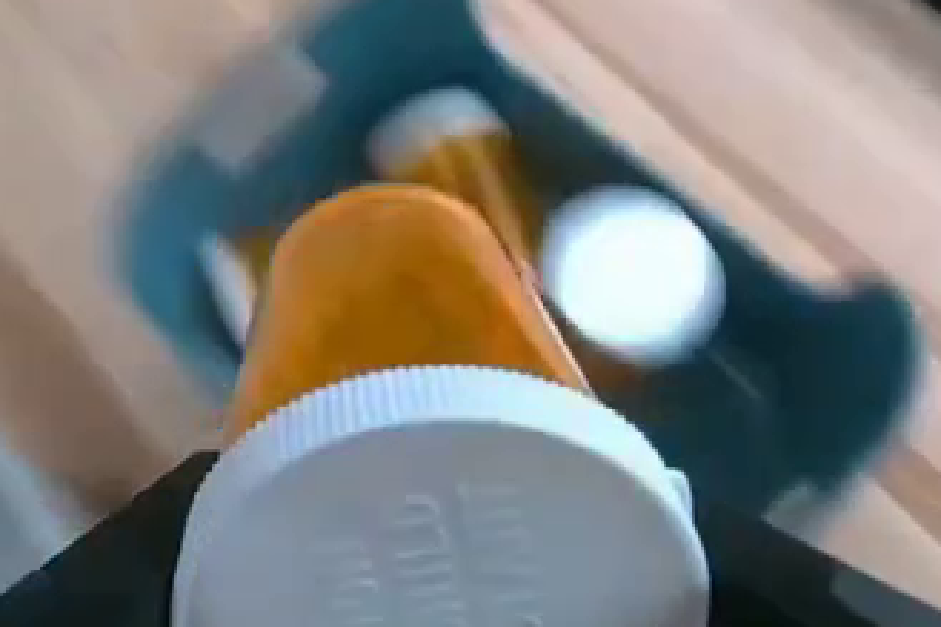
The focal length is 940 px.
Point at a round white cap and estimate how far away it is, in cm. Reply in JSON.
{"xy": [444, 115], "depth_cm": 31.6}
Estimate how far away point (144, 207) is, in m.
0.28
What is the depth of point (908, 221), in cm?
31.9
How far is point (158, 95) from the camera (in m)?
0.39
